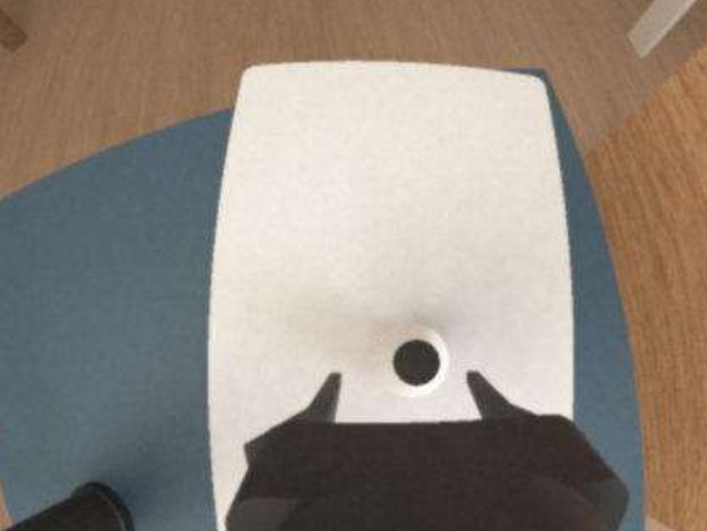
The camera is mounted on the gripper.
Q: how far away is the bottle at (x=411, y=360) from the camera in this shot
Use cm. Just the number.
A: 23.8
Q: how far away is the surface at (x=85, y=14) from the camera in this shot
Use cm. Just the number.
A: 146.2
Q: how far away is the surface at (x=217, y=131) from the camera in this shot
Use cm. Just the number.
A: 41.5
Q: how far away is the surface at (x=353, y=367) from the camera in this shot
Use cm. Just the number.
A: 35.6
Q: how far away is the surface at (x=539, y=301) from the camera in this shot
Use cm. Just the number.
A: 35.9
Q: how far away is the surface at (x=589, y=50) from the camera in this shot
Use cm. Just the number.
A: 125.7
